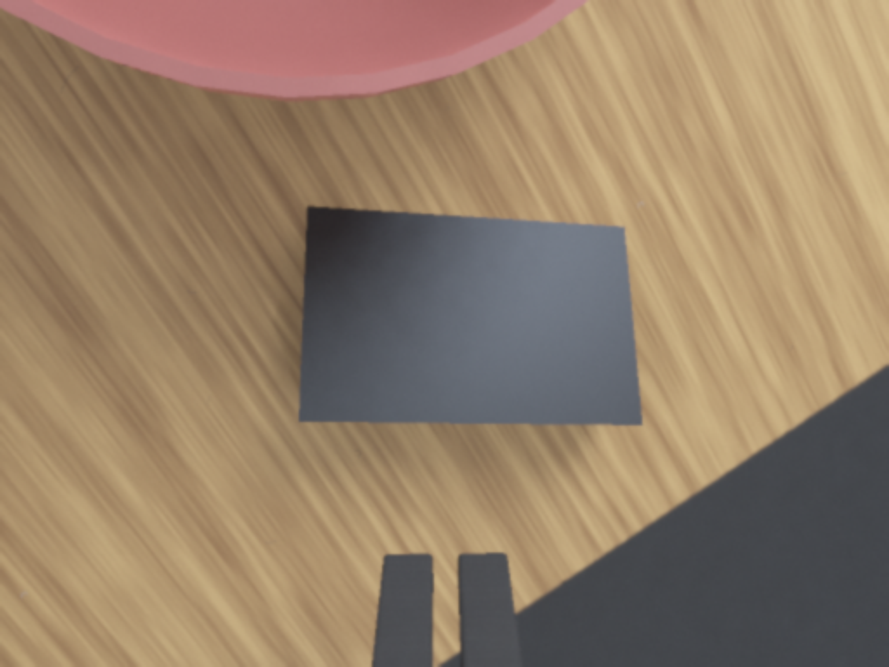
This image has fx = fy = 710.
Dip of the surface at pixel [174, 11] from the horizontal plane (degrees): 51°
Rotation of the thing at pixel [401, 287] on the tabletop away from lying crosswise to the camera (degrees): 4°
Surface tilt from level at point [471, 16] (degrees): 62°
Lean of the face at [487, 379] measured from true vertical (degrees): 66°
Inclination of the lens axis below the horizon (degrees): 76°
